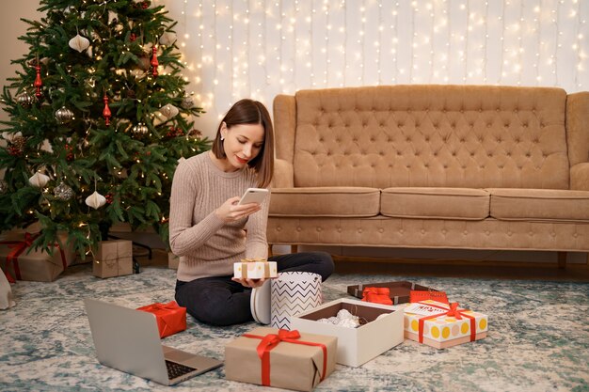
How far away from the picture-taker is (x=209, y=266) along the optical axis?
2.28m

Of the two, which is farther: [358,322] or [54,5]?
[54,5]

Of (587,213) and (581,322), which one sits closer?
(581,322)

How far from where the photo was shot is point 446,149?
12.0 feet

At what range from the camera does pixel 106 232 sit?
3.47 metres

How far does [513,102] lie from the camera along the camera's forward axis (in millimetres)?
3639

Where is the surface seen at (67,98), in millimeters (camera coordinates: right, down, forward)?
(-1217, -524, 3125)

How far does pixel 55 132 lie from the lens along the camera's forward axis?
316 cm

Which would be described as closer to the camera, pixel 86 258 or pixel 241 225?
pixel 241 225

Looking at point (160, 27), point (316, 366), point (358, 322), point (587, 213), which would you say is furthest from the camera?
point (160, 27)

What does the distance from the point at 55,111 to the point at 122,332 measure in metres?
1.87

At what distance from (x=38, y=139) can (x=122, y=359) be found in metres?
1.86

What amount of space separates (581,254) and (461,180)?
919mm

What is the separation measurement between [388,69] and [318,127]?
659 millimetres

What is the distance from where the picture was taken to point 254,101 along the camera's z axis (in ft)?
7.06

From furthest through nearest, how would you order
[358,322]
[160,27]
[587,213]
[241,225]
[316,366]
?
[160,27] > [587,213] > [241,225] > [358,322] > [316,366]

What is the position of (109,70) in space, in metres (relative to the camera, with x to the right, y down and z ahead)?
(-1.04, -0.71, 3.30)

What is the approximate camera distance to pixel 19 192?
2994 millimetres

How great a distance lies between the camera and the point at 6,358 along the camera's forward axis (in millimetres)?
1817

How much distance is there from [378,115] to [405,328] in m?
1.97

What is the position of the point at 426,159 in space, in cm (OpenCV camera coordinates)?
(82, -23, 363)

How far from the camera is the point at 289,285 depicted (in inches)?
81.5

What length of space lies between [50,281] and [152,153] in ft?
2.78
